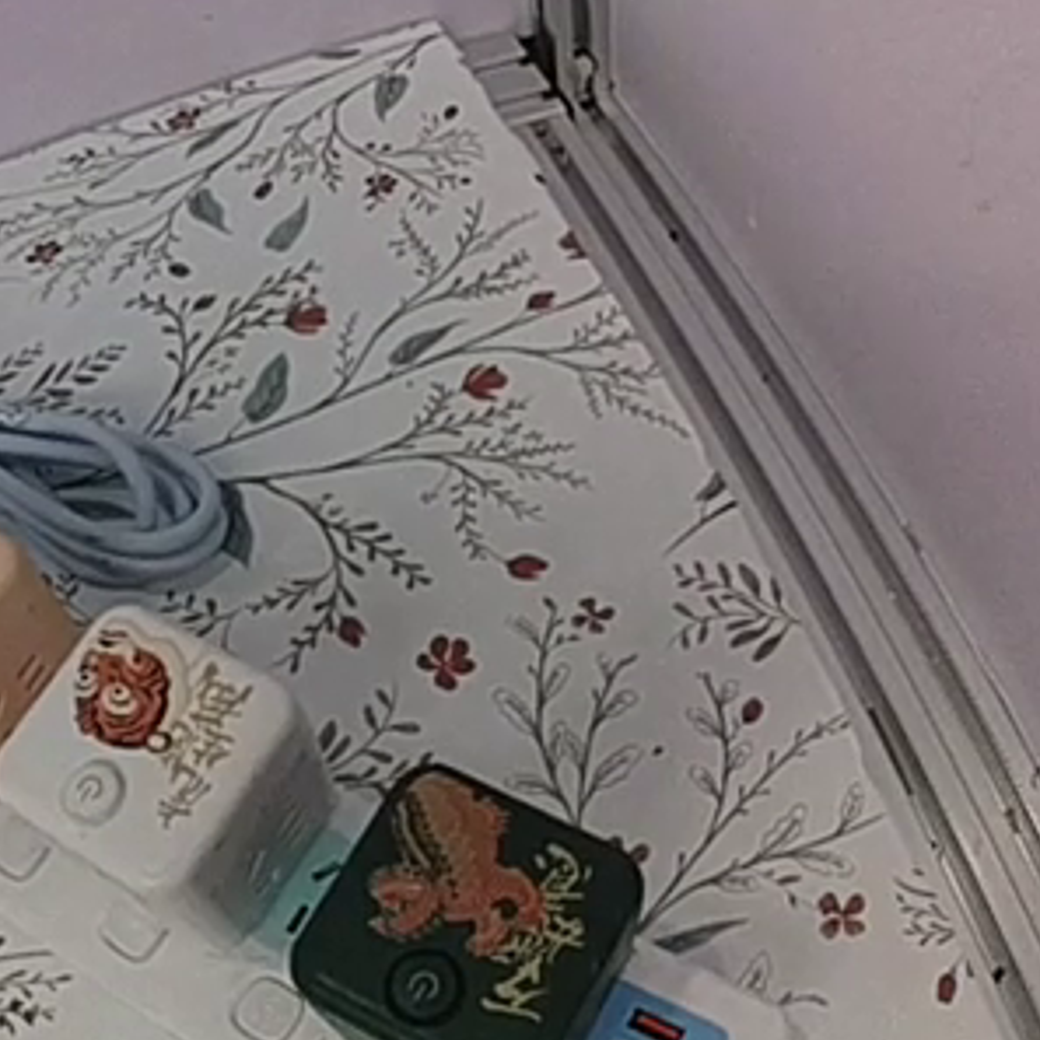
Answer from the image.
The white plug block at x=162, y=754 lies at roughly 25.1cm from the camera.
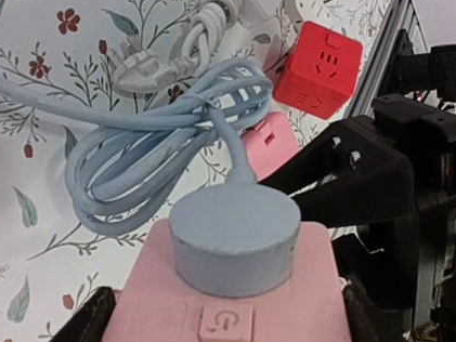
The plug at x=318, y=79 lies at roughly 29.9cm from the camera.
